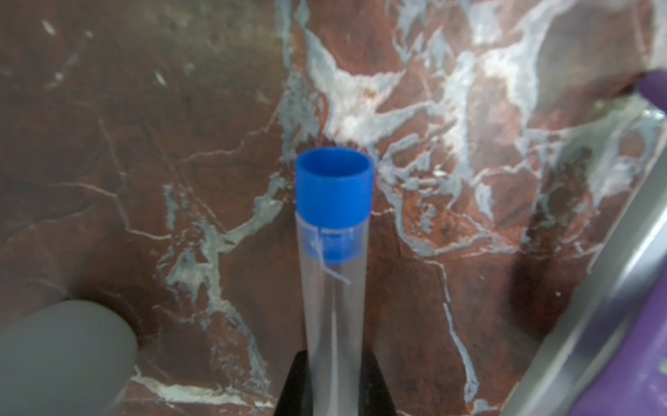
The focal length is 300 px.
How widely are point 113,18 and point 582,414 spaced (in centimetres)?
12.7

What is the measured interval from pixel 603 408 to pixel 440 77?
7.3 cm

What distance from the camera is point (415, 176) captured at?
69mm

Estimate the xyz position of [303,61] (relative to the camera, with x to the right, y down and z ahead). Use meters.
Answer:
(-0.006, -0.028, 0.060)

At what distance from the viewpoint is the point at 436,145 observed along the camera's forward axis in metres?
0.065

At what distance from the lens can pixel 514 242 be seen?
0.245ft

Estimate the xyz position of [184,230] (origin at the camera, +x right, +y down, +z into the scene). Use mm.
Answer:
(-40, 6, 83)

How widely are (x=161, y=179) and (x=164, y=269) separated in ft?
0.093

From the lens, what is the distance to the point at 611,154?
0.205ft

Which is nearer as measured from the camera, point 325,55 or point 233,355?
point 325,55

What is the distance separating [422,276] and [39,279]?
0.118 m

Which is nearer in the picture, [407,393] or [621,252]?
[621,252]

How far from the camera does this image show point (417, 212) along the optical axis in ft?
0.241

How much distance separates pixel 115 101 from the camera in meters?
0.068

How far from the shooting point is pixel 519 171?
0.066 meters

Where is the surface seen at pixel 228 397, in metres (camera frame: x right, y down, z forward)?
(-0.040, 0.067, 0.117)

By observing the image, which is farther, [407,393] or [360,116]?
[407,393]

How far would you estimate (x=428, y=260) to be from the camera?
3.13 inches

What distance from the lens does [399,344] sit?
0.095 meters

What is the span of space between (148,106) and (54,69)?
0.81 inches

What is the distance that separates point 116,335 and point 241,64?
8.7 centimetres
